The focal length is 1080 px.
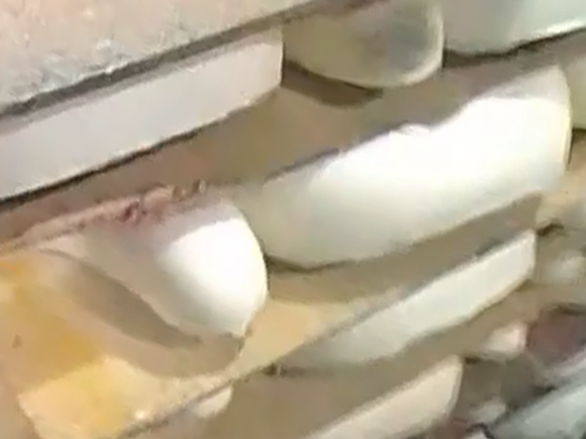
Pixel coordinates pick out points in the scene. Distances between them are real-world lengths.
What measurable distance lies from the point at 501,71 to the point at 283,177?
14.2 cm

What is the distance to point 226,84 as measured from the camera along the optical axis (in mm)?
442

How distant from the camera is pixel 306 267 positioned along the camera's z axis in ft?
1.760

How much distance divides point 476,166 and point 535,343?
0.296 metres

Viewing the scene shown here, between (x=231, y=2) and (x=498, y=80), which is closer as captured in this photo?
(x=231, y=2)

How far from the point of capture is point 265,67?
46.4 centimetres

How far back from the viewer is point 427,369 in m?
0.706

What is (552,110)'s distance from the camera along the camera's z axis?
53.9cm

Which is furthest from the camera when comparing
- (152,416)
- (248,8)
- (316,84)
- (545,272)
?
(545,272)

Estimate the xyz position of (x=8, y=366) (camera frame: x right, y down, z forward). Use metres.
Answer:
(-0.132, 0.068, 0.501)

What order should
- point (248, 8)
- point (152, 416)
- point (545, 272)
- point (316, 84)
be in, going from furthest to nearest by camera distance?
point (545, 272) > point (316, 84) > point (152, 416) > point (248, 8)

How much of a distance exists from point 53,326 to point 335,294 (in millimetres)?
138

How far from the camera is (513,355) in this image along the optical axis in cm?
76.4

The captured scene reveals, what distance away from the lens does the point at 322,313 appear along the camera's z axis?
0.525 meters

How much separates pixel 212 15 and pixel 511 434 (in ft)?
1.953

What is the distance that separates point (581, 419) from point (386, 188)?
0.473 metres

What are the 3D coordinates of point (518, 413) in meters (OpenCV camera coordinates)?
(0.183, 0.158, 0.884)

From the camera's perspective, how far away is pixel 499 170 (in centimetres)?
53.9

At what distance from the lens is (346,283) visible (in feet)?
1.763

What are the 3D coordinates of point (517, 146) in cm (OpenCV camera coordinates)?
(11.2, -3.7, 53.9)

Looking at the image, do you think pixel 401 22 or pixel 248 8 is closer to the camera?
pixel 248 8

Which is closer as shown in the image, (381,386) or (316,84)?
(316,84)

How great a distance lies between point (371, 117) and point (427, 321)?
0.125 m
